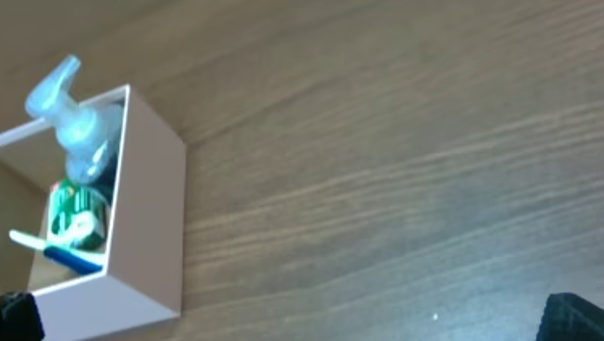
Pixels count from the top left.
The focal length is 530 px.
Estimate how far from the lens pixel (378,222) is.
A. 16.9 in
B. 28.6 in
A. 16.9 in
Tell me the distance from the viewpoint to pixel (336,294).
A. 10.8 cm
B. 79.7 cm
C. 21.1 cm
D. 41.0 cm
D. 41.0 cm
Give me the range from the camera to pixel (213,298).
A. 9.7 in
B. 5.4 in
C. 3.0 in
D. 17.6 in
D. 17.6 in
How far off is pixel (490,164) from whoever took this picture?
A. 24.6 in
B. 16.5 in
B. 16.5 in
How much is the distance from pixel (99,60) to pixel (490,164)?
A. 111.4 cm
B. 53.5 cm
B. 53.5 cm
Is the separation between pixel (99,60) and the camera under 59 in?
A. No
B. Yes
B. Yes
